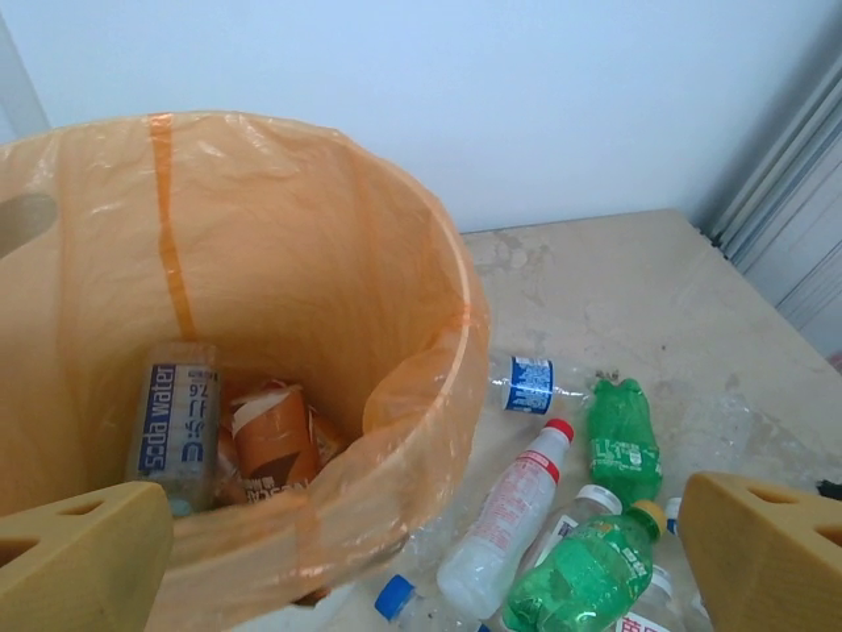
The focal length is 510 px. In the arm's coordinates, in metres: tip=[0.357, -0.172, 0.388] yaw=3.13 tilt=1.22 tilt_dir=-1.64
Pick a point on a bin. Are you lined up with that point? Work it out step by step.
Bin: at (444, 328)
Going straight down, the gripper lands: below the picture
Offset right in the picture ≈ 0.023 m
Offset up in the picture ≈ 0.112 m
Picture right, in the arm's axes = (cos(yaw), sin(yaw)) = (cos(3.13), sin(3.13)) = (-1.000, 0.012)
Picture up, in the arm's axes = (-sin(yaw), cos(yaw)) = (-0.012, -1.000)
Move = offset right * picture right + offset up * picture up = 0.023 * (-1.000, 0.012) + 0.112 * (-0.012, -1.000) = (-0.024, -0.112) m
Goal = tip + move = (0.357, -0.172) + (-0.024, -0.112) = (0.333, -0.284) m
Distance to move = sqrt((-0.024)^2 + (-0.112)^2) = 0.115 m
Lined up (within 0.02 m)? 0.115 >= 0.02, so no
